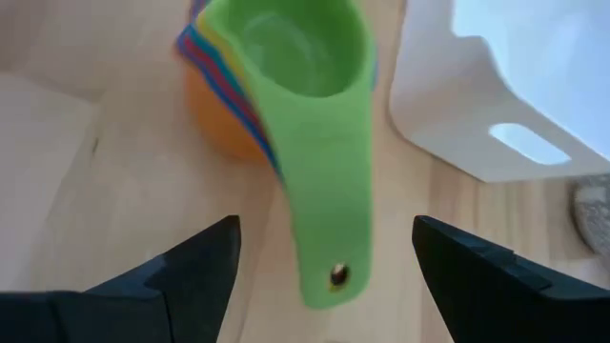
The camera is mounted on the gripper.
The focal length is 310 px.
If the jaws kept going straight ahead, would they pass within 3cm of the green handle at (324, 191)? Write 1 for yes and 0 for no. 1
